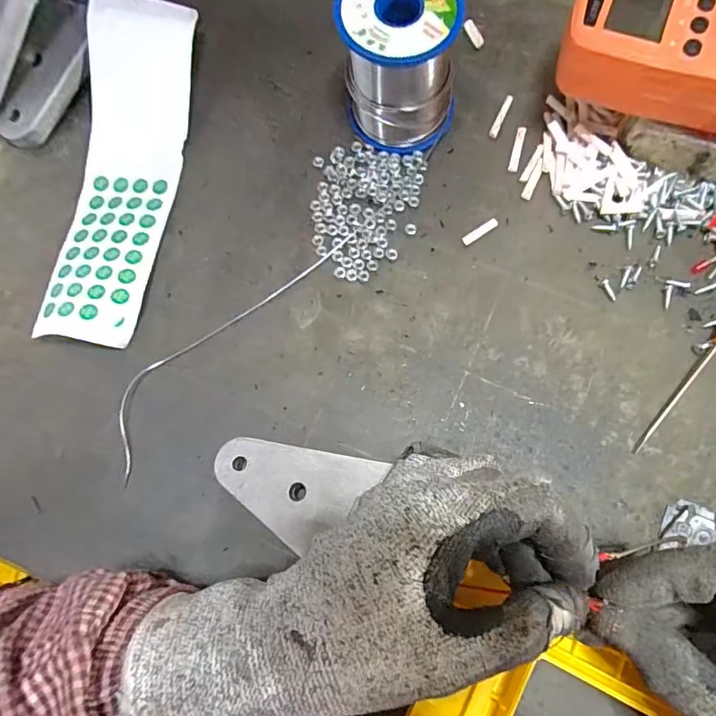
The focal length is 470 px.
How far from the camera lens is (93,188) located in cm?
33.2

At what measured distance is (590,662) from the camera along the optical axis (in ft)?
0.631

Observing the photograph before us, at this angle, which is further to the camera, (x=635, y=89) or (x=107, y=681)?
(x=635, y=89)

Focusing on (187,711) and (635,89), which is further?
(635,89)

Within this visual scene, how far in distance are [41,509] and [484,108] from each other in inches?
14.01

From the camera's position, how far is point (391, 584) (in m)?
0.143

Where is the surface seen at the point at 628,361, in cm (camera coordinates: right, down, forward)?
(15.6, 0.3, 26.1)

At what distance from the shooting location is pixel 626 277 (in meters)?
0.276

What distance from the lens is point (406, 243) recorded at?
0.301 metres

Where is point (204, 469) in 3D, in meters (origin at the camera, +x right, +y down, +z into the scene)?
(-0.084, 0.065, 0.269)

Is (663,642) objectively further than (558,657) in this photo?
No

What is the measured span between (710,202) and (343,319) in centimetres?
22.9

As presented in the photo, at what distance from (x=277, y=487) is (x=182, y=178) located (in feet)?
0.671

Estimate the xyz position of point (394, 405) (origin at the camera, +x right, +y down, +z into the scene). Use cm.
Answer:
(2.2, 2.9, 26.9)

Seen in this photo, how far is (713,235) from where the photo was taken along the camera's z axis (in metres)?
0.276

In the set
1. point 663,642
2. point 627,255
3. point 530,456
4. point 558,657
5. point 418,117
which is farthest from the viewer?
point 418,117

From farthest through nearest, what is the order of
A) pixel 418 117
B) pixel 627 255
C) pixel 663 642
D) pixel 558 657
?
pixel 418 117 > pixel 627 255 > pixel 558 657 > pixel 663 642

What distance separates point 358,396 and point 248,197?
0.476 feet

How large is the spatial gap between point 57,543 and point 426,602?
8.74 inches

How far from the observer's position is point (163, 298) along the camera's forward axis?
0.303m

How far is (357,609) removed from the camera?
14.3 cm

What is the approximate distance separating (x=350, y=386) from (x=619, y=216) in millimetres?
191

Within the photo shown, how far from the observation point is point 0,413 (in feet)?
0.946
